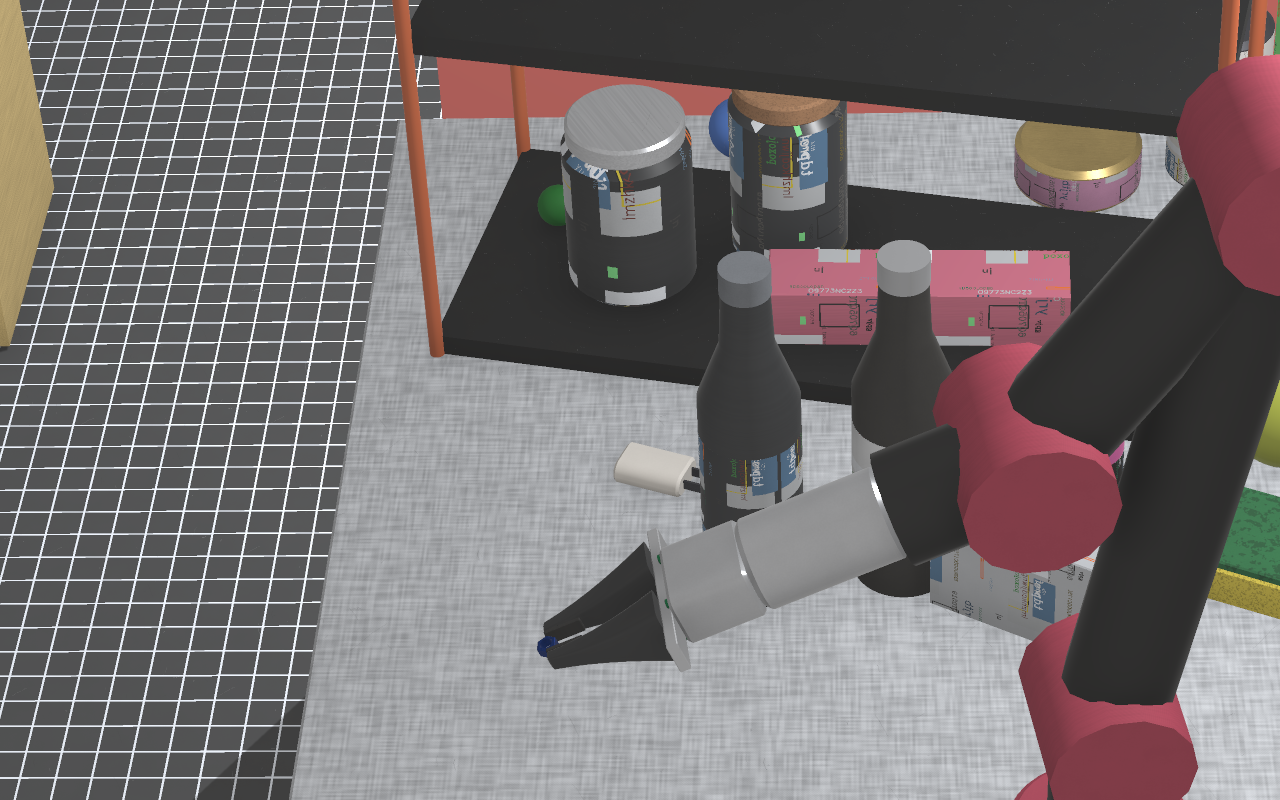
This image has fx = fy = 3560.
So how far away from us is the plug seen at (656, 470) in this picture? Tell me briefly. The plug seen at (656, 470) sits about 2.18 meters away.
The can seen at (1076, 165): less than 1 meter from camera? no
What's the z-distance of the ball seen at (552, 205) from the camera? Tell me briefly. Its depth is about 2.36 meters.
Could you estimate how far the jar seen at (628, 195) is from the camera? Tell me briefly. Depth: 2.24 meters.
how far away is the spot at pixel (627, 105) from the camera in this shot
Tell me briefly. Its depth is about 2.26 meters.
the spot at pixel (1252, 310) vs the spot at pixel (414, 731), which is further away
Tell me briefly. The spot at pixel (414, 731).
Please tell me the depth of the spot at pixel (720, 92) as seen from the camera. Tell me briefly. That's 2.83 meters.
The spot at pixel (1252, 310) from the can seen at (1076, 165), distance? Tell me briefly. 0.72 meters
